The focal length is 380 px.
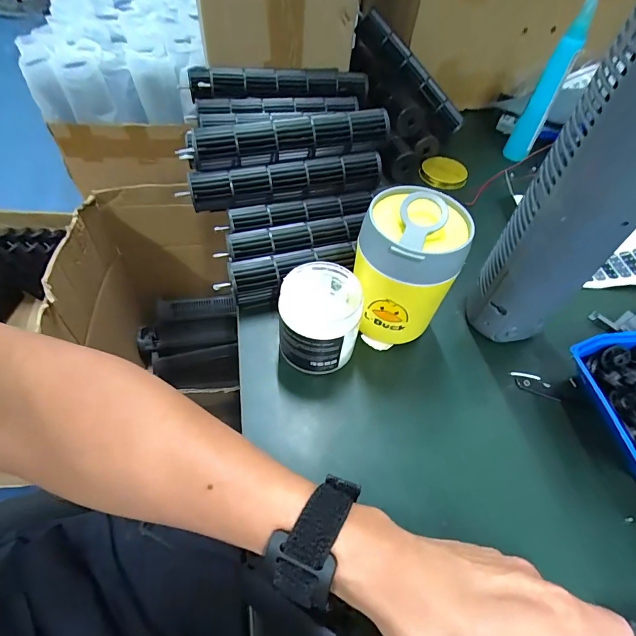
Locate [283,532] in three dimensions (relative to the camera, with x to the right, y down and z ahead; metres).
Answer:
(-0.018, 0.110, 0.195)

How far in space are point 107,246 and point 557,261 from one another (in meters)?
1.002

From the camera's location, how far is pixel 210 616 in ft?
1.199

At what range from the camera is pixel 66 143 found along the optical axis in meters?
1.064

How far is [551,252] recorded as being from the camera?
0.315 m

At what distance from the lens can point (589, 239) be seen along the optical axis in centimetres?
29.7

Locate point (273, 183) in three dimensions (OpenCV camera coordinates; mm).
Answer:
(-53, -160, 452)

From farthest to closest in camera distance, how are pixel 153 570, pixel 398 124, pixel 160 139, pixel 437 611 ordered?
pixel 160 139 → pixel 398 124 → pixel 153 570 → pixel 437 611

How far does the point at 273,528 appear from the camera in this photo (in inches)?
7.76

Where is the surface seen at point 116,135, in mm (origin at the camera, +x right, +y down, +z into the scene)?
(-531, -481, 1003)

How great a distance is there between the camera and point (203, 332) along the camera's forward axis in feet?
3.759

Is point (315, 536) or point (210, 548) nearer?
point (315, 536)

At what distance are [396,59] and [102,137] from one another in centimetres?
81.7

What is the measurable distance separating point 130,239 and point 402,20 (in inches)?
30.61

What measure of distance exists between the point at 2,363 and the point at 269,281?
23.1cm

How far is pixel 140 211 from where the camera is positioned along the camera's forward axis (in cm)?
91.6

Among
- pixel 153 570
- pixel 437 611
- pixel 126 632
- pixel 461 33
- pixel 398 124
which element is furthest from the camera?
pixel 461 33

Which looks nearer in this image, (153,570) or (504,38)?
(153,570)

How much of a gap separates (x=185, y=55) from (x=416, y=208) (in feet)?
3.254

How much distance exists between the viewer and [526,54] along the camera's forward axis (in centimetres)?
67.9

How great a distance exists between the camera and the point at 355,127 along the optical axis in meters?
0.462

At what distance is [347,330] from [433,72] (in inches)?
26.85
